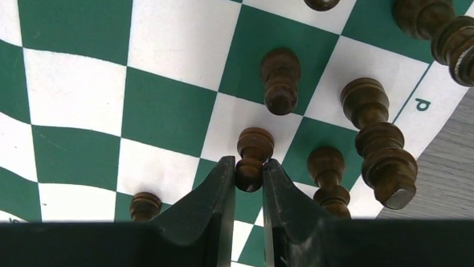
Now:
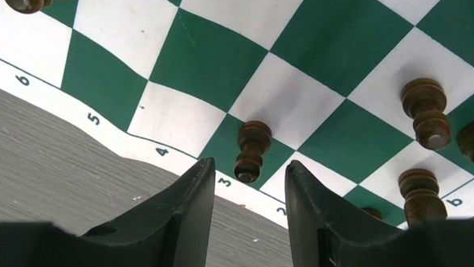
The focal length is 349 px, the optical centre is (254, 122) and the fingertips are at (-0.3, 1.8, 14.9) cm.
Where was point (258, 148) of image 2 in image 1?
[145, 216]
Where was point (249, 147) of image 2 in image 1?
[137, 217]
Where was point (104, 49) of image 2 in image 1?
out of view
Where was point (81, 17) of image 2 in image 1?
out of view
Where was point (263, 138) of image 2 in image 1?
[148, 207]
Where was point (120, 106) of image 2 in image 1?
[28, 207]
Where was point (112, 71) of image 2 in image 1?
[9, 181]
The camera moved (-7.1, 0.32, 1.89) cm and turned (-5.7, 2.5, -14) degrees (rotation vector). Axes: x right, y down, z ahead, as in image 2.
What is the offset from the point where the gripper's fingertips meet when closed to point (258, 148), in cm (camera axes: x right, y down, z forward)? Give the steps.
Match in image 1: (145, 216)
Lens distortion: small
Corrected for the turn = (145, 216) rotated by (5.7, -2.5, 14) degrees = (115, 150)
Disparity in x = 115 − 258 = -143 px
Pixels from centre = 115 − 254 = -139 px
Depth = (focal length × move right − pixels from centre × move ahead) ÷ disparity = (349 × (-7.1) − (-139) × 1.89) ÷ (-143) = (-2477.9 − (-262.71)) ÷ (-143) = -2215.19 ÷ (-143) = 15.5 cm
Right of the camera = (x − centre x) × depth ÷ focal length = (258 − 254) × 15.5 ÷ 349 = 0.2 cm
Down from the camera = (y − centre y) × depth ÷ focal length = (148 − 122) × 15.5 ÷ 349 = 1.2 cm
From the fingertips = (right, down, depth) − fingertips = (0.2, 1.2, 15.5) − (-0.3, 1.8, 14.9) = (0.5, -0.6, 0.6) cm
Would the fingertips close on that exact spot? maybe
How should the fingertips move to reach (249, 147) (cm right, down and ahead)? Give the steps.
Match in image 1: (137, 217)
Lens distortion: small
Corrected for the turn = (137, 217) rotated by (5.7, -2.5, 14) degrees = (107, 150)
Disparity in x = 107 − 249 = -142 px
Pixels from centre = 107 − 254 = -147 px
Depth = (focal length × move right − pixels from centre × move ahead) ÷ disparity = (349 × (-7.1) − (-147) × 1.89) ÷ (-142) = (-2477.9 − (-277.83)) ÷ (-142) = -2200.07 ÷ (-142) = 15.5 cm
Right of the camera = (x − centre x) × depth ÷ focal length = (249 − 254) × 15.5 ÷ 349 = -0.2 cm
Down from the camera = (y − centre y) × depth ÷ focal length = (147 − 122) × 15.5 ÷ 349 = 1.1 cm
From the fingertips = (right, down, depth) − fingertips = (-0.2, 1.1, 15.5) − (-0.3, 1.8, 14.9) = (0.1, -0.7, 0.6) cm
Would the fingertips close on that exact spot? maybe
